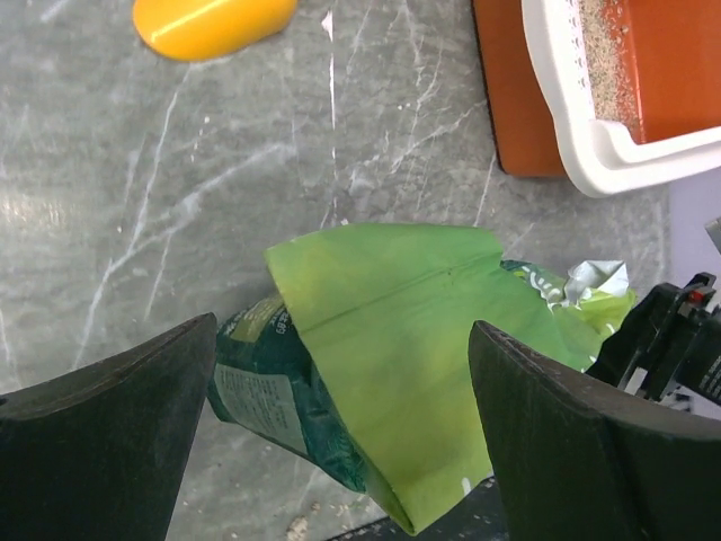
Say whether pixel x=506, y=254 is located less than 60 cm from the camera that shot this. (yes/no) Yes.
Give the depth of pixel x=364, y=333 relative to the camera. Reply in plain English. Its depth is about 18.0 cm.
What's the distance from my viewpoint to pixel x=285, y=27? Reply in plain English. Maybe 33.6 cm.
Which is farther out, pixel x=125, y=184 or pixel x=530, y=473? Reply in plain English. Pixel x=125, y=184 is farther.
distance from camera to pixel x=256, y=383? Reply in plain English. Depth: 23.7 cm.
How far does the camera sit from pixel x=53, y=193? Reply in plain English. I'd estimate 25.7 cm.
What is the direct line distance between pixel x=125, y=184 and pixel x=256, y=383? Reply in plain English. Around 15.3 cm, point to point.
